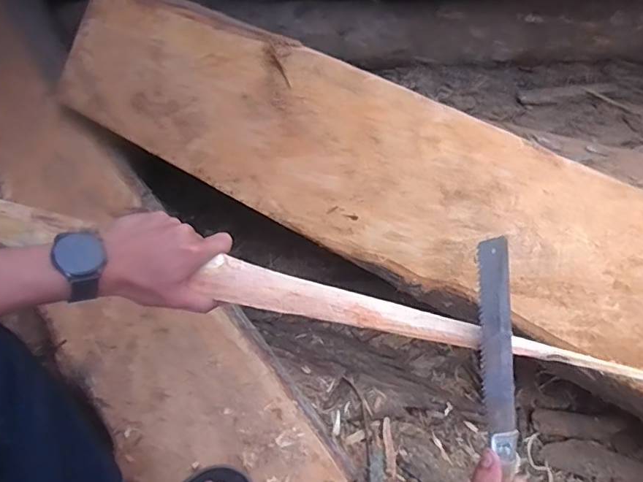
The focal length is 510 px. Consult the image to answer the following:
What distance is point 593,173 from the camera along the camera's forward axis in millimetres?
713

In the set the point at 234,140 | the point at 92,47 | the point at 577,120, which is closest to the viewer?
the point at 234,140

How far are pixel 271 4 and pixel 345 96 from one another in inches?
26.62

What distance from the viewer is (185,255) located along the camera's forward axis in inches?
18.69

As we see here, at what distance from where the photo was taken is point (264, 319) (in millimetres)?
1031

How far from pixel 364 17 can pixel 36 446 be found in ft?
3.980

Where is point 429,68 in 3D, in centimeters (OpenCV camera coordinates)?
(27.8, -44.8, 132.3)

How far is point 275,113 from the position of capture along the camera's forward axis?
0.849 m

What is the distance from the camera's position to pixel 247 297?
0.484 metres

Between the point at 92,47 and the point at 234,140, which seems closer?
the point at 234,140

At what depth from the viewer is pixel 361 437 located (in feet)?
2.953

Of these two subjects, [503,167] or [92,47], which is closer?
[503,167]

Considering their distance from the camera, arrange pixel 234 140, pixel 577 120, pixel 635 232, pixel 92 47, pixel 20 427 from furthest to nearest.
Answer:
pixel 577 120, pixel 92 47, pixel 234 140, pixel 635 232, pixel 20 427

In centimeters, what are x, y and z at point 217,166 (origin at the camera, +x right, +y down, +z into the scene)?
(-18.3, -13.0, 88.1)

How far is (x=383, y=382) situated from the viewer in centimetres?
92.5

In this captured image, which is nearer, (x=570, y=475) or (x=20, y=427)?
(x=20, y=427)

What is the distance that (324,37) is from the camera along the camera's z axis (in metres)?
1.318

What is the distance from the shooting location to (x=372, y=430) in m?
0.902

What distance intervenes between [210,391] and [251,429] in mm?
87

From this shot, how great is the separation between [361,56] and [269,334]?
2.519ft

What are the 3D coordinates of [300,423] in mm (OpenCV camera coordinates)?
(-30, 262, 724)

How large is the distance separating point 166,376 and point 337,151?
44.3cm

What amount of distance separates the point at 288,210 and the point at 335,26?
68.9cm
